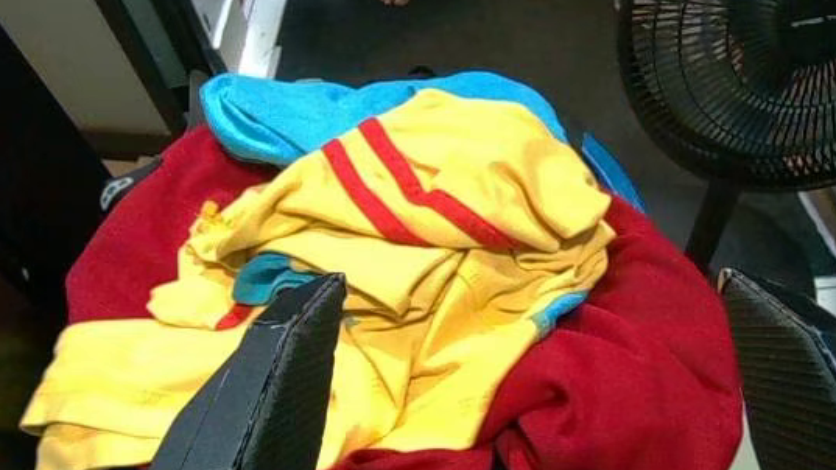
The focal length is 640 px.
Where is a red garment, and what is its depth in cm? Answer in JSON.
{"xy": [128, 259], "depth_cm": 33.9}
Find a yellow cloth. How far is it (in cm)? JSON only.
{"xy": [436, 326], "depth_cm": 28.9}
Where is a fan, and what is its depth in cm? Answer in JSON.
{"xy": [782, 30], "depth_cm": 52.0}
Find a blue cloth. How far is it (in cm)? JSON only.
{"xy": [266, 120], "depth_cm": 35.6}
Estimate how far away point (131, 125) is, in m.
1.029
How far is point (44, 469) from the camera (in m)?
0.278
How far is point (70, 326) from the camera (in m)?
0.313
